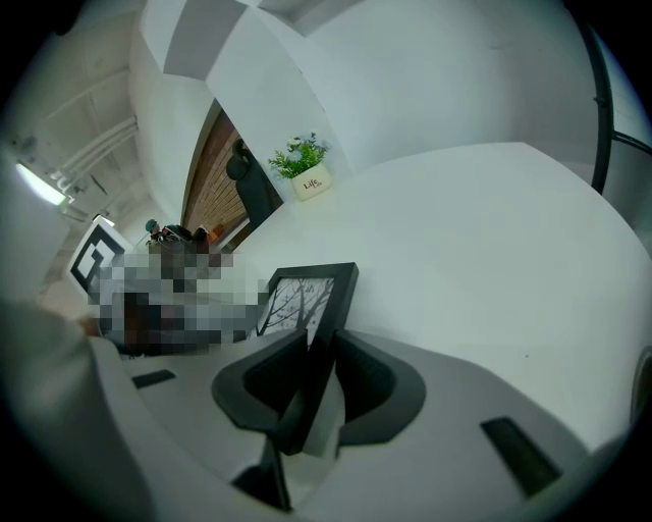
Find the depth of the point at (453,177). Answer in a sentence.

The z-distance from the camera to the point at (453,177) is 0.19 m.

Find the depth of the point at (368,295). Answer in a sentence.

The z-distance from the camera to the point at (368,295) is 0.13 m.

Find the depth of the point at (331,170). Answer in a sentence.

The z-distance from the camera to the point at (331,170) is 0.48 m.

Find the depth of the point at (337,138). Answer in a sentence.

The z-distance from the camera to the point at (337,138) is 0.42 m.

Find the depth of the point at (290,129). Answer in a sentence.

The z-distance from the camera to the point at (290,129) is 0.44 m.

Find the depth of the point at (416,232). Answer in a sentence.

The z-distance from the camera to the point at (416,232) is 0.16 m.

